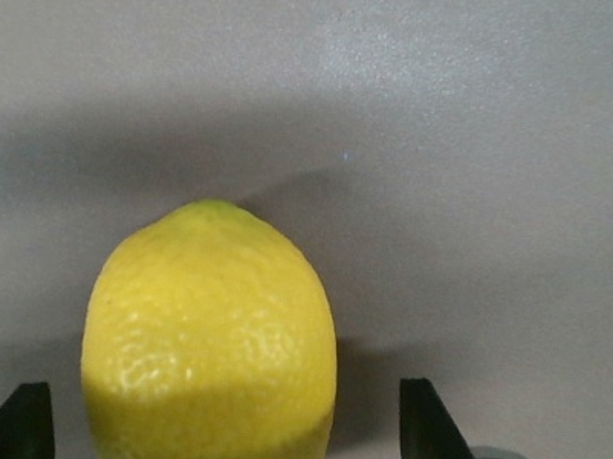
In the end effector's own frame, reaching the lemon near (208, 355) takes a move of 0 cm left, 3 cm up and 4 cm back.
